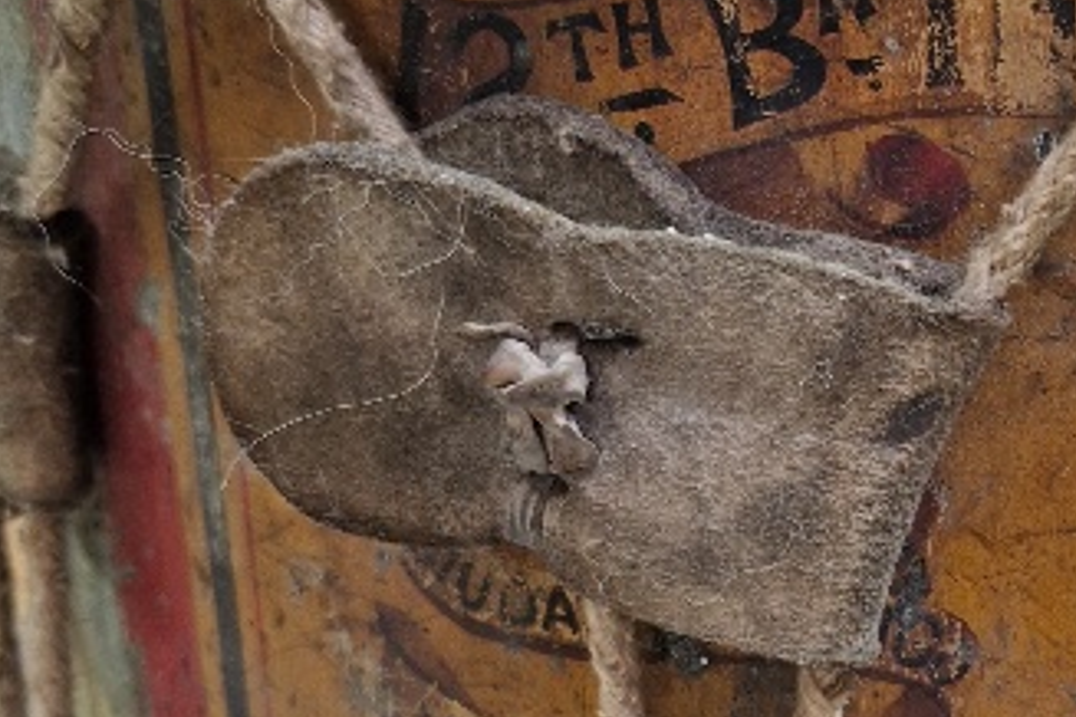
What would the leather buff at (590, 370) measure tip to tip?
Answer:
11.0 centimetres or so.
